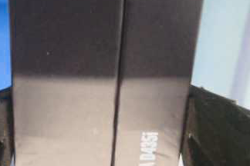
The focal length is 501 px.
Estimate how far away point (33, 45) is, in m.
0.134
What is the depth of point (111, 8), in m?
0.130
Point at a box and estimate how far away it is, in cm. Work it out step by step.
Pixel: (106, 44)
Edge pixels: (12, 67), (192, 67)
Size in the image = 192 - 12 = 180 px
Real size ≈ 5.0 cm
Depth = focal length * real size / size in the image = 501 * 5.0 / 180 = 13.9 cm
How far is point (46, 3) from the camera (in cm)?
12.8
